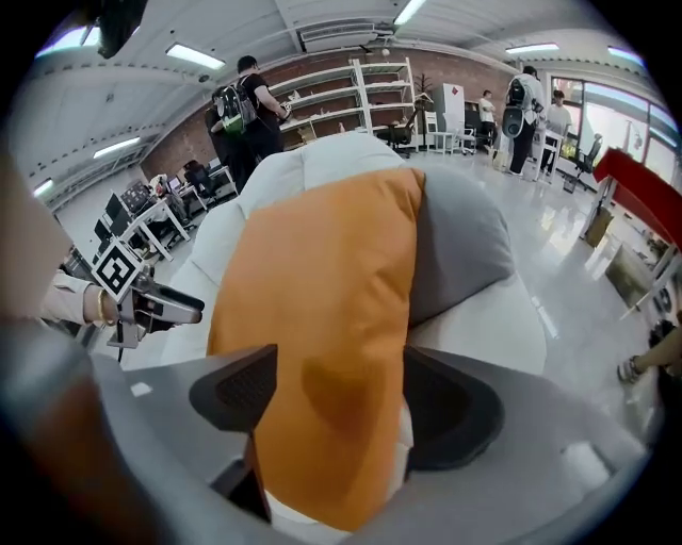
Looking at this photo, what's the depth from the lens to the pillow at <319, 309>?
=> about 17.0 centimetres
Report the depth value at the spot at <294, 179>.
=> about 35.7 centimetres
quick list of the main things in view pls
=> Pillows, white sofa, grippers, people, shelves, desks, chairs
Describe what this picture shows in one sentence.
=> A gripper is positioned around an orange pillow on a white padded seat, with people, desks and shelves in the office-like room behind.
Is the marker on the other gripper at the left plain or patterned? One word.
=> Patterned
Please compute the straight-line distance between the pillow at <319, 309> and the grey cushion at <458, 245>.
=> about 21.2 centimetres
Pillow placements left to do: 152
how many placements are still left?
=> 152 placements
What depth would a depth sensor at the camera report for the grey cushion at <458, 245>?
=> about 20.3 centimetres
